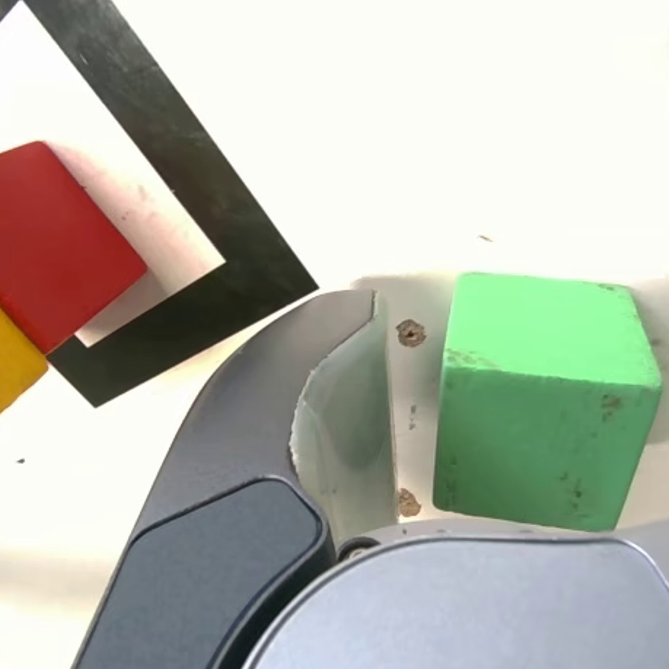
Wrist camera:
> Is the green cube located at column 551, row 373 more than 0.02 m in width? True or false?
true
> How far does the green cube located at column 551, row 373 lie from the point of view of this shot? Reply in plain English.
The camera sees the green cube located at column 551, row 373 at a depth of 0.103 m.
